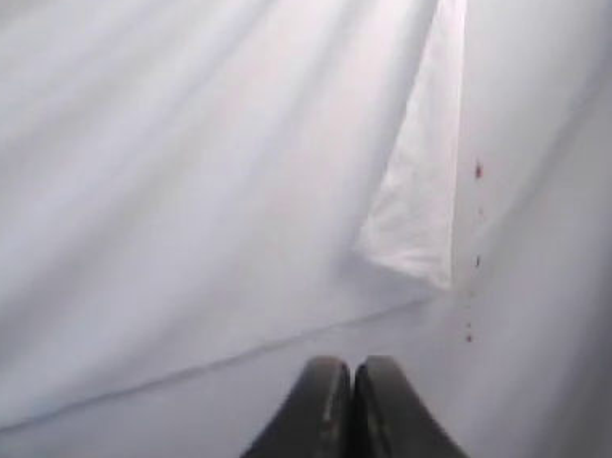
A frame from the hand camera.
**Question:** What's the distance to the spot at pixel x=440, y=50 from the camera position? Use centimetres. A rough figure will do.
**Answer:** Its depth is about 120 centimetres.

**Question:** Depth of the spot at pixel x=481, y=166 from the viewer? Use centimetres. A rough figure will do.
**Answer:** The camera is 122 centimetres from the spot at pixel x=481, y=166.

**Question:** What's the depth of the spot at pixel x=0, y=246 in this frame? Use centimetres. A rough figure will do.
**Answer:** 123 centimetres, roughly.

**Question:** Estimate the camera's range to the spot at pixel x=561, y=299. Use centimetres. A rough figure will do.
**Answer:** Close to 124 centimetres.

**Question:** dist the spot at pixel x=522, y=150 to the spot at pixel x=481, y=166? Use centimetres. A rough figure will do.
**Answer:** ~7 centimetres

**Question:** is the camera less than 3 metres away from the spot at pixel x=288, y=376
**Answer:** yep

